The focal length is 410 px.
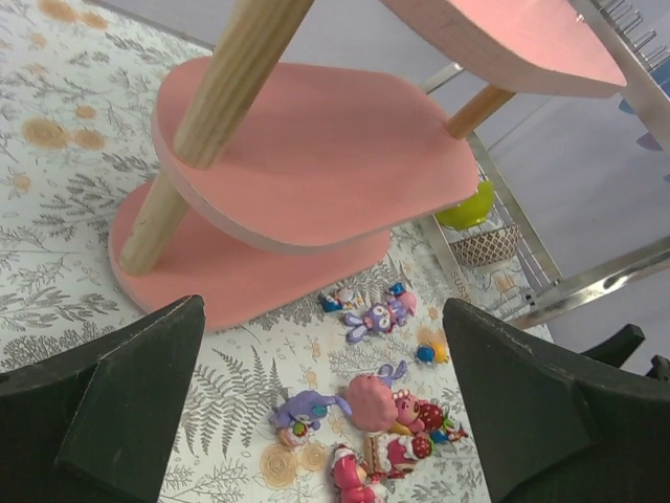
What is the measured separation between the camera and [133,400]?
0.096 metres

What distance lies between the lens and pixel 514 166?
957 mm

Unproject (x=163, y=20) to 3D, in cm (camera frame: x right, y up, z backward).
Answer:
(-24.3, 35.0, -60.6)

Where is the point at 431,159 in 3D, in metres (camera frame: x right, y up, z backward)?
(0.114, 0.103, -0.444)

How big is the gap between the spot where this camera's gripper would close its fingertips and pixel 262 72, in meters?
0.130

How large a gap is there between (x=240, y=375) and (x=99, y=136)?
1.002 ft

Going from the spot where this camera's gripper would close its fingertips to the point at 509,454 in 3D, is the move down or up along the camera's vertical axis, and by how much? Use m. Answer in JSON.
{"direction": "down", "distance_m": 0.029}

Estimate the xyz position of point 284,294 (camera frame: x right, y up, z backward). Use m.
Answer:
(-0.047, -0.044, -0.457)

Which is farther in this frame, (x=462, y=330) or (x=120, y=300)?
(x=120, y=300)

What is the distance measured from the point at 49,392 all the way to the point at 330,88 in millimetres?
378

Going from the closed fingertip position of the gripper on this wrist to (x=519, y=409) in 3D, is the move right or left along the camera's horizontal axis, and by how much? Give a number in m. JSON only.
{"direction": "right", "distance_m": 0.045}

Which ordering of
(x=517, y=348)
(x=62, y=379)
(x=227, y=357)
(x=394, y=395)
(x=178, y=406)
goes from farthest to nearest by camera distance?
(x=394, y=395)
(x=227, y=357)
(x=178, y=406)
(x=517, y=348)
(x=62, y=379)

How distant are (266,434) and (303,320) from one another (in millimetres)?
136

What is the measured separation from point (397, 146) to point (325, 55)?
0.428 metres

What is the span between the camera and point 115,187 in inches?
17.16

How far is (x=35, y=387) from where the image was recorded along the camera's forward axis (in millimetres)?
66

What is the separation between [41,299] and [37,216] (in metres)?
0.083

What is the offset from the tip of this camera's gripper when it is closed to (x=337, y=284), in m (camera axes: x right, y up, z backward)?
(0.016, -0.021, -0.401)

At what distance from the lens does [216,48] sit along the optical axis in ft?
0.671

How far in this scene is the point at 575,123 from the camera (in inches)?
33.76

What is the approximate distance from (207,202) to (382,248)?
14.74 inches

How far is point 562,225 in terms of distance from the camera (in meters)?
0.867

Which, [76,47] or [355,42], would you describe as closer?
[76,47]

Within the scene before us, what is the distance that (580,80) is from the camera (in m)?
0.241

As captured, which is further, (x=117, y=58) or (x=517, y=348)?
(x=117, y=58)

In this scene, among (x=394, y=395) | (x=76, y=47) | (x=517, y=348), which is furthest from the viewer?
(x=76, y=47)

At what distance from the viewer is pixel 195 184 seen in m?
0.252
